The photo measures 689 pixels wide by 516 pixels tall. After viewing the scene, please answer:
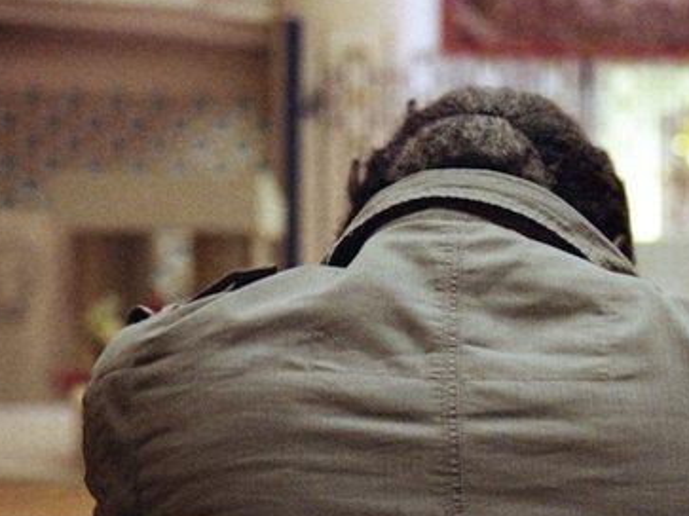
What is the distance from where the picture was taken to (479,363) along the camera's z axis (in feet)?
4.15

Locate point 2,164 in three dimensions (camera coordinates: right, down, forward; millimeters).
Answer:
(-2239, -612, 11816)

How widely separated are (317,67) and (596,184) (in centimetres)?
923

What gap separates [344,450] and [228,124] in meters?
11.0

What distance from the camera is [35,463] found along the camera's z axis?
260 inches

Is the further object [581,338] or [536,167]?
[536,167]

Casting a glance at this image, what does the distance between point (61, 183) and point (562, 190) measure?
6364 millimetres

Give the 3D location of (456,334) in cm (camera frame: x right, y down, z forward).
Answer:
(8, 6, 128)

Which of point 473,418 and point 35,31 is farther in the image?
point 35,31

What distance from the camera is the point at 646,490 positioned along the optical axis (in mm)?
1242

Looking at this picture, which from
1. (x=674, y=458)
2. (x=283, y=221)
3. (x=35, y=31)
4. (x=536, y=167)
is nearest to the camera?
(x=674, y=458)

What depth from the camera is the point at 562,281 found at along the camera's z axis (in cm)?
131

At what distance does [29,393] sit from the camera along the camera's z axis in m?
10.5

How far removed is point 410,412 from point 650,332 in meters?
0.19

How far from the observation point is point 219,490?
50.7 inches

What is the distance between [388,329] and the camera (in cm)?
129

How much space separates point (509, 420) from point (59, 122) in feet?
35.8

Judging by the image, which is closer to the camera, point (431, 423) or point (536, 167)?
point (431, 423)

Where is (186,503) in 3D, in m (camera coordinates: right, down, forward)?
(-0.12, 0.18, 1.31)

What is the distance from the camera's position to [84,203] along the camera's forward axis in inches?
308

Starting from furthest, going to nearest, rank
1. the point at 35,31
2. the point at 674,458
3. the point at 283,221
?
the point at 35,31
the point at 283,221
the point at 674,458

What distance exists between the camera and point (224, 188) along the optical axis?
734cm

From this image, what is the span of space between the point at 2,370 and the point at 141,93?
2.48 meters
